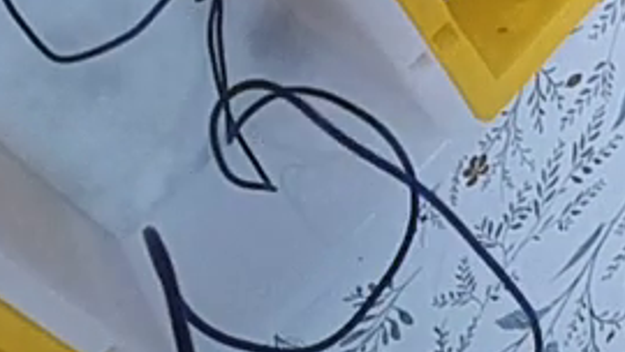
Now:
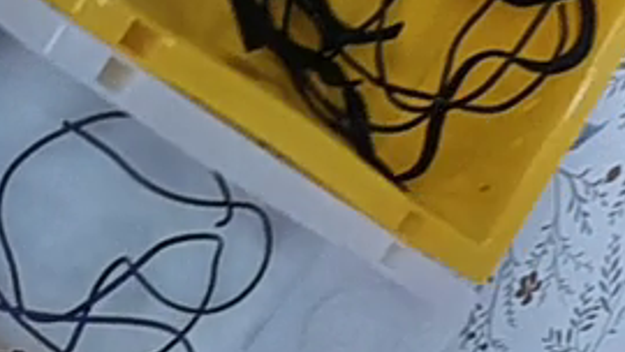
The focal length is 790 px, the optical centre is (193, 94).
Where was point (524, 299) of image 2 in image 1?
[469, 180]
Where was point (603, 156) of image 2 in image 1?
[569, 59]
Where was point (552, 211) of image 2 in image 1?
[513, 99]
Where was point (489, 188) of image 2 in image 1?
[507, 30]
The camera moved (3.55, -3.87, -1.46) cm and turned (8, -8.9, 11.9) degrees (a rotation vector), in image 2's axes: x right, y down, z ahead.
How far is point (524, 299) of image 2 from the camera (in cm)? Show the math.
In image 1: (469, 180)
Lens distortion: too large to triangulate
Depth ≈ 31.5 cm
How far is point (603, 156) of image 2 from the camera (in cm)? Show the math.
In image 1: (569, 59)
Lens distortion: too large to triangulate
Depth ≈ 31.3 cm
